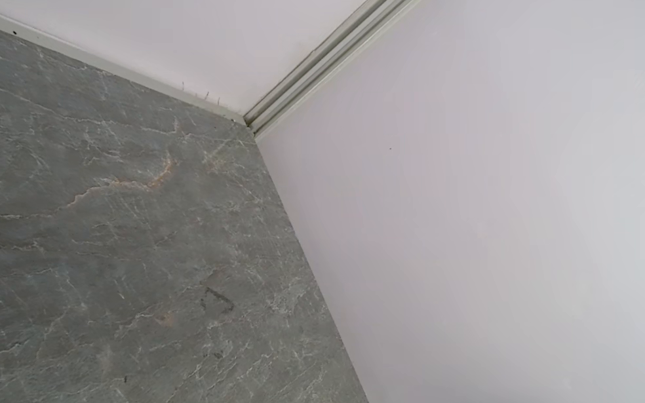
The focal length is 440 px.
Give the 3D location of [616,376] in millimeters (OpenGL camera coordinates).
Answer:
(399, -221, -551)

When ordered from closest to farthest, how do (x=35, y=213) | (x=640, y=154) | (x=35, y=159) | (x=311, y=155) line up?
1. (x=35, y=213)
2. (x=35, y=159)
3. (x=640, y=154)
4. (x=311, y=155)

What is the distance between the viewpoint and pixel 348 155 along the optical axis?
75.6 centimetres

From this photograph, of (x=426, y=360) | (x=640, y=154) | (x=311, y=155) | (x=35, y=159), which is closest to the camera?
(x=35, y=159)

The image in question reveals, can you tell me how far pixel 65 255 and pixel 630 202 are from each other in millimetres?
655

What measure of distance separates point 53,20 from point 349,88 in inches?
16.17

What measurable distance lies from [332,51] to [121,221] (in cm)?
45.4

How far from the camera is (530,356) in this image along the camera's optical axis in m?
0.600

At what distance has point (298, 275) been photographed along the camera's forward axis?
67.2cm

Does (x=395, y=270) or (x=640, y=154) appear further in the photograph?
(x=395, y=270)

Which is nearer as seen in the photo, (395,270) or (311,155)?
(395,270)

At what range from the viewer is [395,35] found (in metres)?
0.739

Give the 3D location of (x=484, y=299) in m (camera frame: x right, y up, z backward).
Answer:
(0.244, -0.138, -0.635)

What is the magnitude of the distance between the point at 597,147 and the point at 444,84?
232 millimetres

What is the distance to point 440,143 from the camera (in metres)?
0.689

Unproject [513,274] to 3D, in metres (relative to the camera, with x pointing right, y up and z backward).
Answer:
(0.280, -0.100, -0.622)

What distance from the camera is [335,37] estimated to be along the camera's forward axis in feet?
2.530

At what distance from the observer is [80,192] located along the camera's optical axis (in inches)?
17.54

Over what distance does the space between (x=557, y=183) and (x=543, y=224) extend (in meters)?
0.056

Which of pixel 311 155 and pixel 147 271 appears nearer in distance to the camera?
pixel 147 271

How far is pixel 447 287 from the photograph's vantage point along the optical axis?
0.661 meters

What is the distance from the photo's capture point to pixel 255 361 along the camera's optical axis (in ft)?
1.646

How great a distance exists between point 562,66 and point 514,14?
3.92 inches
